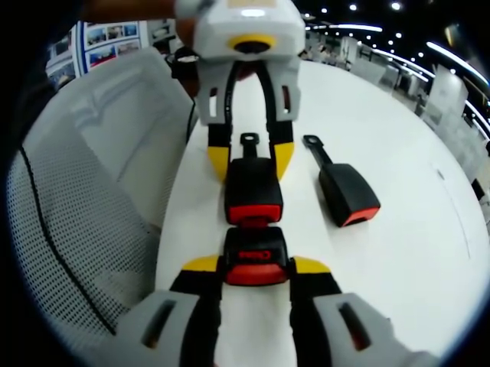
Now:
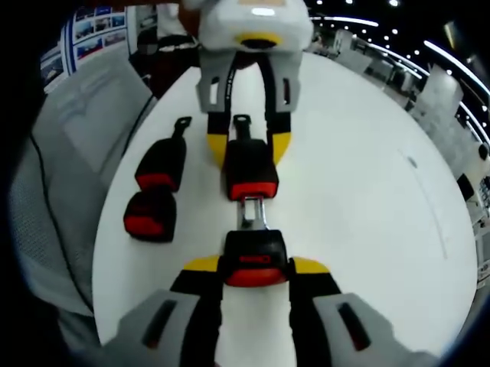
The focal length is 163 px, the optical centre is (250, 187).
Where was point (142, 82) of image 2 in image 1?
[182, 88]
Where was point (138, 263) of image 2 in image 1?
[238, 313]
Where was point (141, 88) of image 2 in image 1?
[182, 94]
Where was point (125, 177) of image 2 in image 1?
[188, 203]
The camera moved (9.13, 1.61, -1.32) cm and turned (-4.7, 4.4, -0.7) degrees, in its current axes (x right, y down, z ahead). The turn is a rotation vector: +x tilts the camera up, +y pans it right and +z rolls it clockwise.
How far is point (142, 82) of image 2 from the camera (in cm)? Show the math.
In image 1: (182, 88)
Lens distortion: too large to triangulate
Estimated depth ≈ 24.5 cm
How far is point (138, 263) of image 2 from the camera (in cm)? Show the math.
In image 1: (238, 313)
Lens distortion: too large to triangulate
Estimated depth ≈ 11.9 cm
